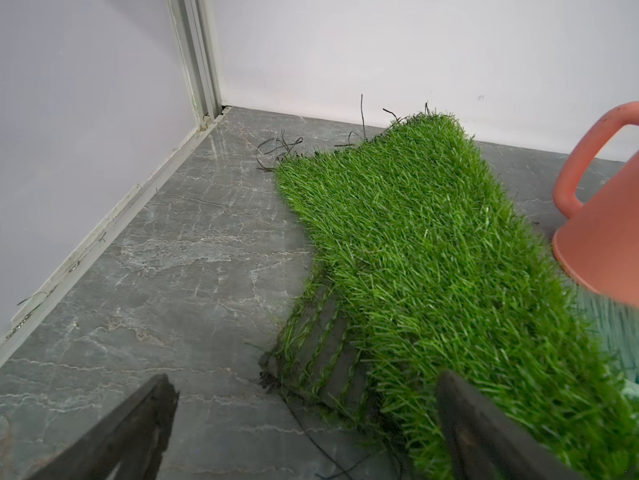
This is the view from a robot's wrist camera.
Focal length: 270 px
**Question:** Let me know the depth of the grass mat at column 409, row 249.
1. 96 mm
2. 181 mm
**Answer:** 2.

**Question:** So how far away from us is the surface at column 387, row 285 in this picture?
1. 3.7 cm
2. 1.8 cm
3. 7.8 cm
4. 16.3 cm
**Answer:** 4.

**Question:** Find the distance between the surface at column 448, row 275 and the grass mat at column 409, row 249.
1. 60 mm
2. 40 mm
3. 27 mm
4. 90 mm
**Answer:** 3.

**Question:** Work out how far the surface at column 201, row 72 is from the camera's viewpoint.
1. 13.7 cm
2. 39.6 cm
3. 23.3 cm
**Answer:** 2.

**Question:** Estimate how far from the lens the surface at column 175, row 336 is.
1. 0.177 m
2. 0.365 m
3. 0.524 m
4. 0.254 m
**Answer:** 1.

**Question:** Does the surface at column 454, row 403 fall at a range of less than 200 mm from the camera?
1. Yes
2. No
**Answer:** 1.

